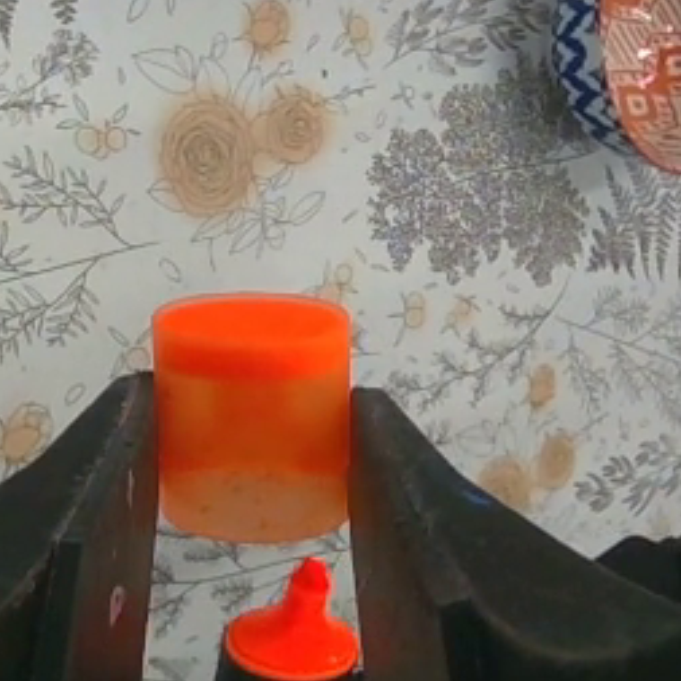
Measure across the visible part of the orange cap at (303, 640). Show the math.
Actual span ~ 1.8 cm
Edges: (275, 607), (334, 677)
Apparent span = sqrt((334 - 275)**2 + (677 - 607)**2) = 92 px
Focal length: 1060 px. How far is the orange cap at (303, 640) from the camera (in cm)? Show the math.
Depth = focal length * actual span / apparent span = 1060 * 1.8 / 92 = 20.7 cm
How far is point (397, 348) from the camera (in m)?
0.440
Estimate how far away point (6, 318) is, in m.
0.336
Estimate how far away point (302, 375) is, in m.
0.133
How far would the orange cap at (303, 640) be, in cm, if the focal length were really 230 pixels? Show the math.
Depth = focal length * actual span / apparent span = 230 * 1.8 / 92 = 4.5 cm
